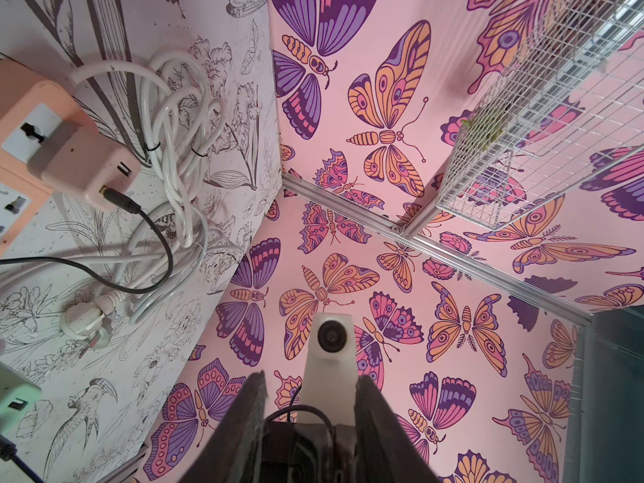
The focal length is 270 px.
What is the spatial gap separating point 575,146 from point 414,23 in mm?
297

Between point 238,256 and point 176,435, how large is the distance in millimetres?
415

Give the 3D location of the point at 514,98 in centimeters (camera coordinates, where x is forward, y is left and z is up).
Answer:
(36.1, -25.1, 17.5)

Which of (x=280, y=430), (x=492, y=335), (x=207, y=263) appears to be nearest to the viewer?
(x=280, y=430)

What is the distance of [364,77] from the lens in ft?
1.52

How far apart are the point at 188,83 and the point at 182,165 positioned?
0.295ft

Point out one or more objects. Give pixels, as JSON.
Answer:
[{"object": "coiled white cord", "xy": [177, 137]}]

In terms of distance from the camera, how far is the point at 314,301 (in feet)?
2.47

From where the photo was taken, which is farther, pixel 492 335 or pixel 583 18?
pixel 492 335

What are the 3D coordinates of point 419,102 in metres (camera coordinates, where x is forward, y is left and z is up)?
(0.462, -0.165, 0.221)

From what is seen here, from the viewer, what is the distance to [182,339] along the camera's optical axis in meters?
0.57

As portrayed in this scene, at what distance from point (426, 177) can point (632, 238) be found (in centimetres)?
37.8

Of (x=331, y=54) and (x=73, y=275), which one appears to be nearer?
(x=73, y=275)

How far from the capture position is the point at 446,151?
0.53 meters

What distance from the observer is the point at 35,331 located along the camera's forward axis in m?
0.24

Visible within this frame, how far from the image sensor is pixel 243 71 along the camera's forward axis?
0.40m

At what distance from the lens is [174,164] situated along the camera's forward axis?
0.971 ft

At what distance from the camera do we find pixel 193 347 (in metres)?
0.65
